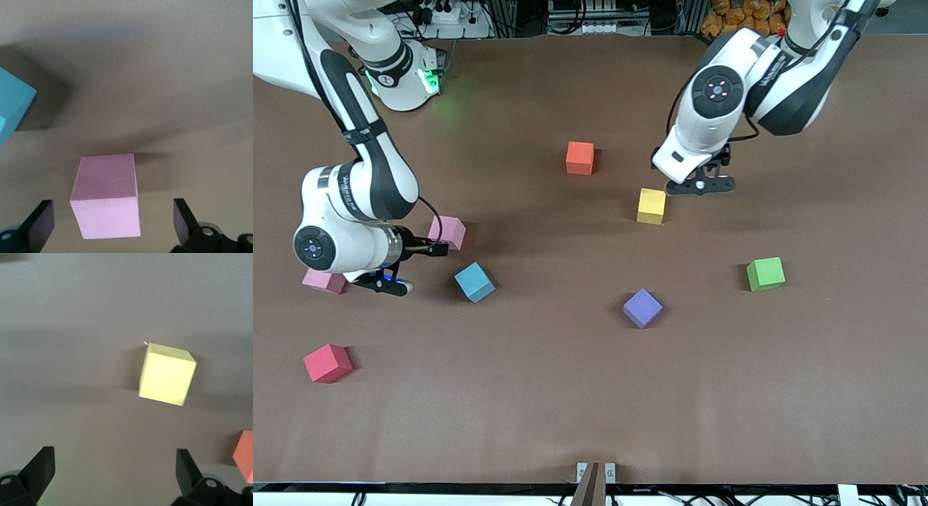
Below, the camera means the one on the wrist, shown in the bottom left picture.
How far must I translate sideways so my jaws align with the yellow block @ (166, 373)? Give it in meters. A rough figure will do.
Right by 0.06 m
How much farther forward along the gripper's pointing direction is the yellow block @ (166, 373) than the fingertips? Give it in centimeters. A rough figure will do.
Roughly 10 cm
